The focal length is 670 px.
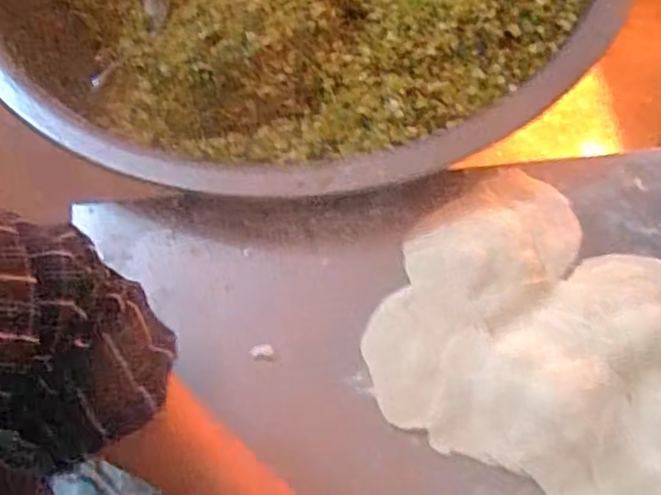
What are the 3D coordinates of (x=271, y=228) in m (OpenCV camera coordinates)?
(-0.053, -0.017, 0.607)

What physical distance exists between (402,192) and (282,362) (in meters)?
0.19

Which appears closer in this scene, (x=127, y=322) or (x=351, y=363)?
(x=127, y=322)

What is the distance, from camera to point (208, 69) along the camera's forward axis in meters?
0.71

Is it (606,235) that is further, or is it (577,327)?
(606,235)

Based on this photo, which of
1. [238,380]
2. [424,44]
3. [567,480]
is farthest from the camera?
[424,44]

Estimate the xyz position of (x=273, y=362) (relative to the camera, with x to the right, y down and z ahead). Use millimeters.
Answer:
(-47, 95, 550)

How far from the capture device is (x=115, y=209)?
62.3 centimetres

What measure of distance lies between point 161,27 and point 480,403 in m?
0.57

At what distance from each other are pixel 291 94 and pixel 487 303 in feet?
1.02

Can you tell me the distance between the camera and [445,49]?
678 mm

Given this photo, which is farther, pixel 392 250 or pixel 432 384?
pixel 392 250

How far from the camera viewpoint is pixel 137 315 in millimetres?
406

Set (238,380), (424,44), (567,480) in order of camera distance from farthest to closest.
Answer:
(424,44) → (238,380) → (567,480)

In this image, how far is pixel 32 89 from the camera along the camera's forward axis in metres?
0.64

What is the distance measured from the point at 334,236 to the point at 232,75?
0.23 metres

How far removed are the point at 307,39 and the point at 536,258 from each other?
33.7 cm

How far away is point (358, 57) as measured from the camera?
0.69 m

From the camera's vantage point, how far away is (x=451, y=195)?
1.984 feet

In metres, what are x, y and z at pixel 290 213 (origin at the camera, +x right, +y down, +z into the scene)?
(-0.037, -0.032, 0.615)

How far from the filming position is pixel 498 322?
540mm

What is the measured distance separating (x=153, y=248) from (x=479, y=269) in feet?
0.94

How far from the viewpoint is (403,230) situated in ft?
1.95
